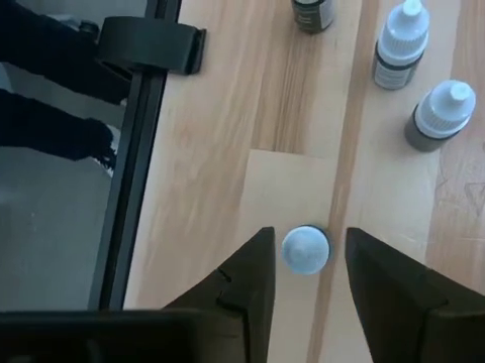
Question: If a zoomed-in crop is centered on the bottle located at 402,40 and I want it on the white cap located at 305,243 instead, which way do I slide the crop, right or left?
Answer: Left.

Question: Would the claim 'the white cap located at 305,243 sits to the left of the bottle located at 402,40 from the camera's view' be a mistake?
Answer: No.

